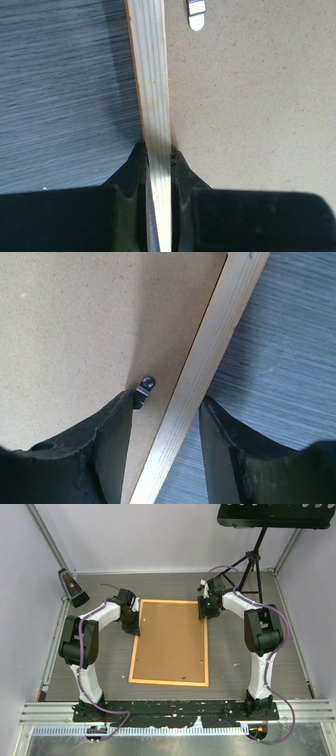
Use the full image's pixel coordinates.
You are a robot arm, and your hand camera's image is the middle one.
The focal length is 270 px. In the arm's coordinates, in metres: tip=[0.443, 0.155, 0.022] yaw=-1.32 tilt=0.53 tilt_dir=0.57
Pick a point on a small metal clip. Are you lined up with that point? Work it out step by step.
Small metal clip: pixel (144, 385)
Where the gripper would land: (165, 398)
Gap right in the picture: about -0.010 m
Gap up in the picture: about 0.010 m
Picture right, in the arm's axes = (cos(yaw), sin(yaw)) = (cos(-1.32), sin(-1.32)) = (0.248, -0.969)
Picture up, in the arm's axes = (-sin(yaw), cos(yaw)) = (0.969, 0.248)
Move = gap right * picture right + gap up * picture up = -0.010 * (0.248, -0.969) + 0.010 * (0.969, 0.248) = (0.007, 0.012) m
New position = tip + move = (0.443, 0.155) + (0.007, 0.012) = (0.450, 0.167) m
Length of the move = sqrt(0.007^2 + 0.012^2) = 0.014 m
Lined up (within 0.02 m)? 0.014 < 0.02, so yes
